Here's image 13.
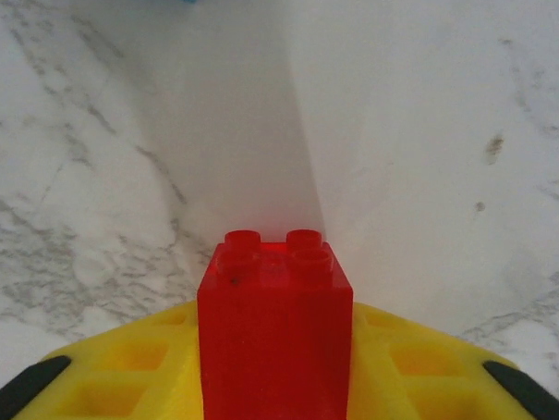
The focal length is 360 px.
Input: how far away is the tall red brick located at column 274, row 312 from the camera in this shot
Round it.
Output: Roughly 7cm.
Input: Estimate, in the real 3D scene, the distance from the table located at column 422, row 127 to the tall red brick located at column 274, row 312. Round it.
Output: They're about 6cm apart.
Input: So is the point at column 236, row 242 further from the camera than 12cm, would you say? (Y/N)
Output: N
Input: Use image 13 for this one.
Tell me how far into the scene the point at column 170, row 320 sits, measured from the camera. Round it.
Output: It's 8cm away.
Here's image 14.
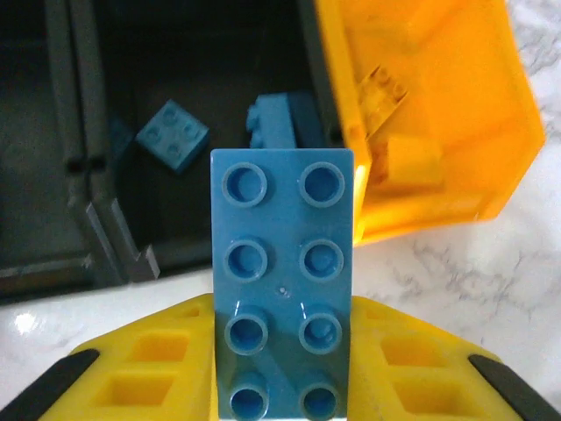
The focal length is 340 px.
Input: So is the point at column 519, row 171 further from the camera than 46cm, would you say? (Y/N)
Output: N
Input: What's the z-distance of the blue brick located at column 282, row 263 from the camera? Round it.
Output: It's roughly 8cm from the lens.
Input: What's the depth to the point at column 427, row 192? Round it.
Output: The camera is 24cm from the point at column 427, row 192.
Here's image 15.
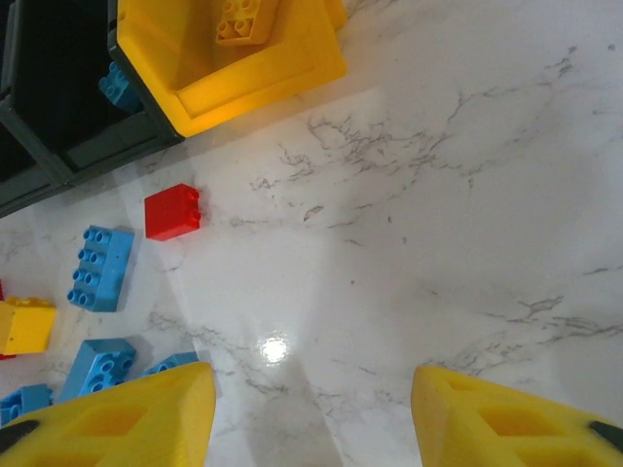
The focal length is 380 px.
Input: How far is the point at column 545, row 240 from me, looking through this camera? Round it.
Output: It's about 18cm away.
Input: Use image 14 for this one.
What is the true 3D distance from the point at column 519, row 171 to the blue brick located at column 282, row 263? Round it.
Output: About 20cm, straight-line.
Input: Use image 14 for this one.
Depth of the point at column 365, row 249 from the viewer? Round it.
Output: Around 25cm.
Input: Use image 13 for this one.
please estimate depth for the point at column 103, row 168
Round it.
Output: That's 10cm.
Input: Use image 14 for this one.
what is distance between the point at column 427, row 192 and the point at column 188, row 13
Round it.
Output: 20cm
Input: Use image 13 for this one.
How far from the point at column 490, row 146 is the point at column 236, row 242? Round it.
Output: Looks like 7cm.
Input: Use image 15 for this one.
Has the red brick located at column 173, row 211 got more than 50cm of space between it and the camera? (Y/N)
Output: N
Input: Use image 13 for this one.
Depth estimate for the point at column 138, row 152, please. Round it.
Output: Looks like 10cm.
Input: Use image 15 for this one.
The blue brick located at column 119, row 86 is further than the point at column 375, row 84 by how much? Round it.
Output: 8cm behind.
